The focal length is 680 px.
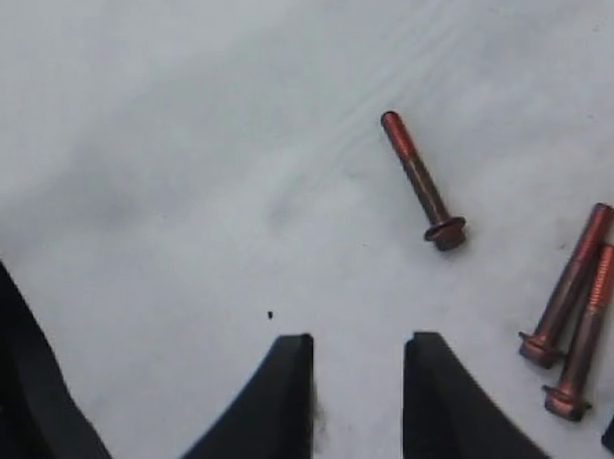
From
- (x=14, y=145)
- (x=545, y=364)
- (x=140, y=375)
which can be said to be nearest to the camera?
(x=545, y=364)

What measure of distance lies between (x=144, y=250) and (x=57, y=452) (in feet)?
0.386

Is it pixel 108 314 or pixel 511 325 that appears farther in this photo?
pixel 108 314

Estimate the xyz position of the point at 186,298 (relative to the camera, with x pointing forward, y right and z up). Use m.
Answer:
(0.366, -0.063, -0.036)

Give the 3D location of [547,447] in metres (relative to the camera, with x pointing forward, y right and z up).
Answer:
(0.286, 0.101, -0.091)

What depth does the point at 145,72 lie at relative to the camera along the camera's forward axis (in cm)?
39.5

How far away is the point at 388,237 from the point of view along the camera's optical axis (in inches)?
12.74

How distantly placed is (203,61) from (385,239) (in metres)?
0.148

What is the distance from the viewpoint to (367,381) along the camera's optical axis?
0.320 metres

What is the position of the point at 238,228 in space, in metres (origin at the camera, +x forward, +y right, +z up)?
(0.358, -0.036, 0.001)

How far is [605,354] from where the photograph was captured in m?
0.279

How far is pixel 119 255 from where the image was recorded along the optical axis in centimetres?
38.7

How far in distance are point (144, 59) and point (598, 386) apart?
0.964 ft

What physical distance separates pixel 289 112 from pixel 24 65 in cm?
18.9

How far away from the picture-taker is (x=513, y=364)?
294mm

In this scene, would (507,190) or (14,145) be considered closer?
(507,190)

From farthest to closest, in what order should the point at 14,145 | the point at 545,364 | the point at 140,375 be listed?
the point at 14,145 > the point at 140,375 > the point at 545,364

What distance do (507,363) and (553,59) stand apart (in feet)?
0.453

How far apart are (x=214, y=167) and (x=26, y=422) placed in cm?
17.7

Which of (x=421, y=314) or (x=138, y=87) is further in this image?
(x=138, y=87)

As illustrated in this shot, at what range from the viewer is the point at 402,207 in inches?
12.69

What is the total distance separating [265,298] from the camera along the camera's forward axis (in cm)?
34.7

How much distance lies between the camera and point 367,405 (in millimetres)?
319
